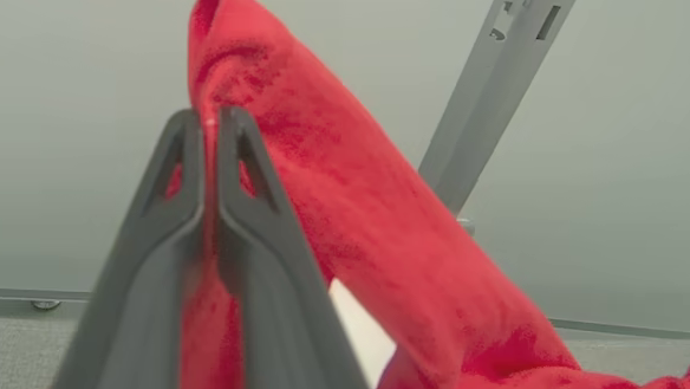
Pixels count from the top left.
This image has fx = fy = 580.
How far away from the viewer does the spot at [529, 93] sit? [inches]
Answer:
23.7
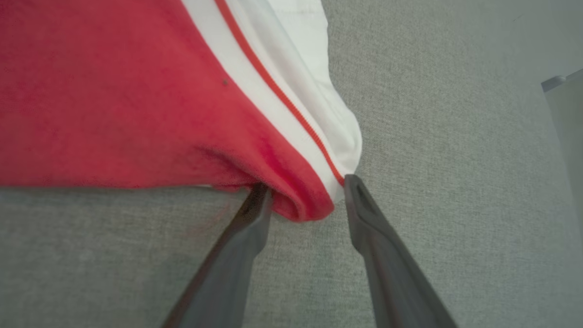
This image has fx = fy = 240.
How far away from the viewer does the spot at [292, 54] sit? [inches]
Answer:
4.5
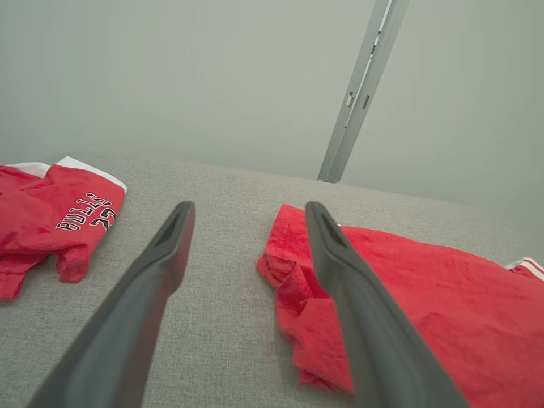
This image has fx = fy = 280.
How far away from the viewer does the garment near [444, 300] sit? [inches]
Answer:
10.1
